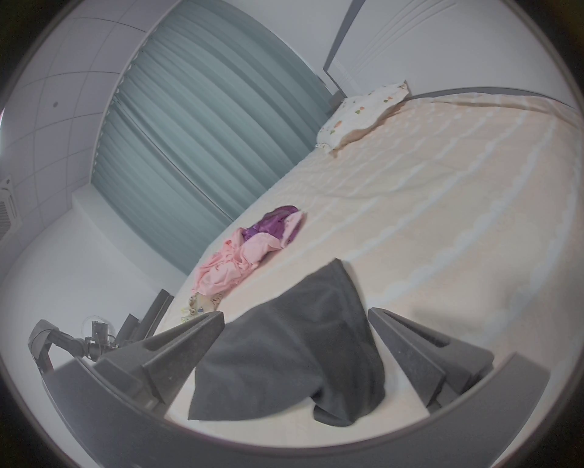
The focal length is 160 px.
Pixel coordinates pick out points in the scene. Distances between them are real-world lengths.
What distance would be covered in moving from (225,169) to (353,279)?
173.5 cm

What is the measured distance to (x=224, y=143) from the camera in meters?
1.39

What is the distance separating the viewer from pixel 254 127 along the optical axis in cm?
131.5

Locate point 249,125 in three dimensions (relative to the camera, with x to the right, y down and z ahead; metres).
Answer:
(-0.406, -1.043, 1.301)

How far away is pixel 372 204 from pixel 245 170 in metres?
1.57

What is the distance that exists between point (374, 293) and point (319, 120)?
1613 millimetres

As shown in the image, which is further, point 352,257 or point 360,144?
point 360,144

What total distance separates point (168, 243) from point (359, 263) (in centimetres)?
281.5

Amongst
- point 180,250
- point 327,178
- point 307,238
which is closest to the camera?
point 307,238

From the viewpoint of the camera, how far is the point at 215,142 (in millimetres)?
1374

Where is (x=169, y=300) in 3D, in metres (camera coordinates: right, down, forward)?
(-1.962, 1.053, 2.031)

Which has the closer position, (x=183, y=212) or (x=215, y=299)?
(x=215, y=299)

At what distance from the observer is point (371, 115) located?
47.9 cm

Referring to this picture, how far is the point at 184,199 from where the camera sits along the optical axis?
5.635 feet

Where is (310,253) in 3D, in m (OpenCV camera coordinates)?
(0.033, 0.033, 0.279)

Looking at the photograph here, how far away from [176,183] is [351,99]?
1966mm

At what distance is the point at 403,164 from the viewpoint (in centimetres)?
24.8

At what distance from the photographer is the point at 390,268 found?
15.3cm

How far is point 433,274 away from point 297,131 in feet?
5.24

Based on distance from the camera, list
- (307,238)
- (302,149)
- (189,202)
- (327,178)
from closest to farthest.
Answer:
(307,238) → (327,178) → (302,149) → (189,202)

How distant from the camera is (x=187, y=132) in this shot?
129.3 cm

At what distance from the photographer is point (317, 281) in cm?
19.0

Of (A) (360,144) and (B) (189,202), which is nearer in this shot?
(A) (360,144)
